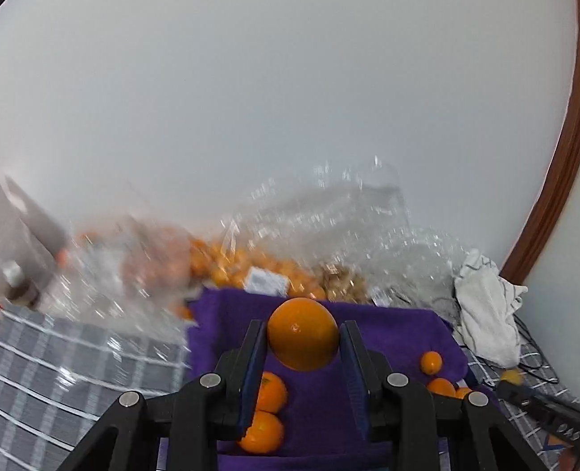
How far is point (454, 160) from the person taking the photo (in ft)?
1.403

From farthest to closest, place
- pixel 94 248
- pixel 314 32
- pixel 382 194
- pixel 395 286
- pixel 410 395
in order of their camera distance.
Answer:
pixel 382 194 > pixel 395 286 > pixel 314 32 > pixel 94 248 > pixel 410 395

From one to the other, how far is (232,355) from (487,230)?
641 millimetres

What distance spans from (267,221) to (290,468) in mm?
327

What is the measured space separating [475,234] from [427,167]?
225 mm

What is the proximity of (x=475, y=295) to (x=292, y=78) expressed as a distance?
0.471 metres

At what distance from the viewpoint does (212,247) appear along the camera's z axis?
400 millimetres

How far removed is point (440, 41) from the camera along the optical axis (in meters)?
0.316

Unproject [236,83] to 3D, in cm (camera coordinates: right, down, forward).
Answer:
(-7.6, -21.6, 33.9)

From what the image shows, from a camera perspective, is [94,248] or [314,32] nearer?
[94,248]

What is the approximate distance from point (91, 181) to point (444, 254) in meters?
0.653

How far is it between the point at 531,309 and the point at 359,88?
67.5 cm

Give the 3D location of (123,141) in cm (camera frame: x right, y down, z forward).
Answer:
(-25.9, -15.2, 35.2)

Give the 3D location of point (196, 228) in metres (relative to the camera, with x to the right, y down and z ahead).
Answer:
(-0.151, -0.013, 0.427)

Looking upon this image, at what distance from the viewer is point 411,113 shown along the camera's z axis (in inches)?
15.03

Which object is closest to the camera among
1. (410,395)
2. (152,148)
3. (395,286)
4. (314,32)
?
(410,395)

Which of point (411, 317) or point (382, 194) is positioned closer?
point (411, 317)

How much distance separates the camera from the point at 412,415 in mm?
56

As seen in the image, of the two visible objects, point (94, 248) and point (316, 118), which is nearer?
point (94, 248)

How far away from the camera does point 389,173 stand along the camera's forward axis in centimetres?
43.1

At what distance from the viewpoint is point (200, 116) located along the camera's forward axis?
35.5cm

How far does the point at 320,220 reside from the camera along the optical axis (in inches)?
16.92

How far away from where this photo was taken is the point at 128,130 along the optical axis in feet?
1.134
